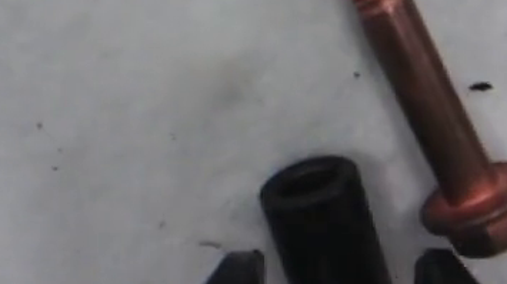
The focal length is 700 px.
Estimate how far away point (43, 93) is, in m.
0.126
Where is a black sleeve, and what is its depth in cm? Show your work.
Position in the image: (330, 266)
Endpoints: (288, 280), (380, 249)
Size in pixels = sqrt((380 - 288)^2 + (280 - 249)^2) = 97 px
Physical size ≈ 1.7 cm
Depth = focal length * physical size / size in pixels = 700 * 1.7 / 97 = 12.3 cm
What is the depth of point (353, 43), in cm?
12.6
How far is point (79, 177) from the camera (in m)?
0.131
